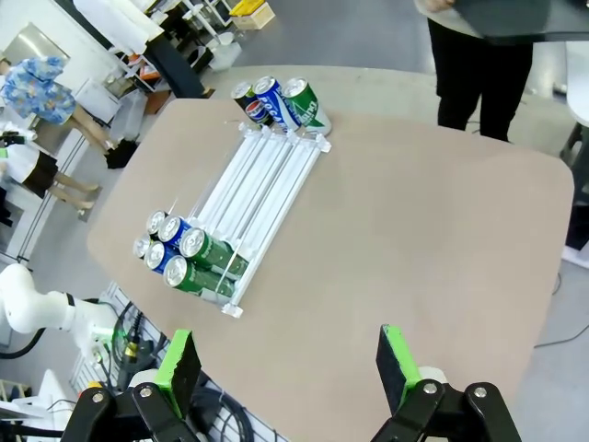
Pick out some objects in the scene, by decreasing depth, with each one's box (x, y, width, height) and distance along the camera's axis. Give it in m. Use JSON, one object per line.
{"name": "black soda can", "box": [231, 82, 42, 44], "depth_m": 0.674}
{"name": "blue soda can", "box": [254, 76, 46, 56], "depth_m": 0.614}
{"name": "green soda can", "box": [283, 77, 49, 58], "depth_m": 0.572}
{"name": "blue soda can", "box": [158, 215, 33, 34], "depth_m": 0.550}
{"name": "blue soda can", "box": [144, 241, 35, 33], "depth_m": 0.541}
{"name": "green soda can", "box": [179, 227, 69, 52], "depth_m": 0.507}
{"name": "green soda can", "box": [163, 255, 71, 42], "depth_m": 0.497}

